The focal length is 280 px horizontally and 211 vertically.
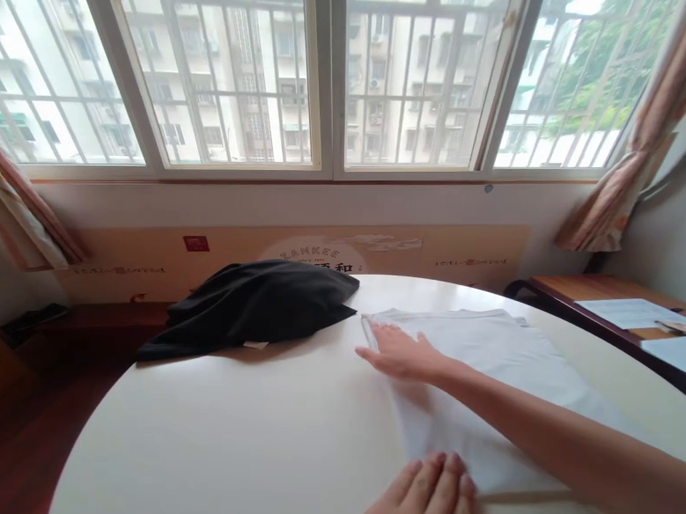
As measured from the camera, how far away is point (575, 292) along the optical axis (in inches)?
47.66

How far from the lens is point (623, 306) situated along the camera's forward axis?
107.6 cm

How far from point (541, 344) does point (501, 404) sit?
0.901 ft

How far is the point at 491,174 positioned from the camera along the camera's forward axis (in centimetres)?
138.0

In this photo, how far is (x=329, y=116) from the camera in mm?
1206

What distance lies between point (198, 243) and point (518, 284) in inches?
63.10

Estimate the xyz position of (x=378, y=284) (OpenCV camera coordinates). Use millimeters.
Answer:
(96, 100, 756)

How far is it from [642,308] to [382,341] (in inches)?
49.60

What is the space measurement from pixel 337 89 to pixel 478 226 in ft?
3.459

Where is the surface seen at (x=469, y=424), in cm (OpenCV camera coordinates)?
(14.4, 25.6, 30.4)

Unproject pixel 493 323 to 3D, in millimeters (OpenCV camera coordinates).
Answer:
(280, 166, 514)

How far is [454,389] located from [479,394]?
0.085 feet

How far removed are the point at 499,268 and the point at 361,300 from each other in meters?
1.362

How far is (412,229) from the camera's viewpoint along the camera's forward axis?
1497 millimetres

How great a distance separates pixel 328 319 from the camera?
51.9cm

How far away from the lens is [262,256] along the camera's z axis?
1.421 metres

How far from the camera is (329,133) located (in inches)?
48.50

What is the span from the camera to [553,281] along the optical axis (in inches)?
53.05
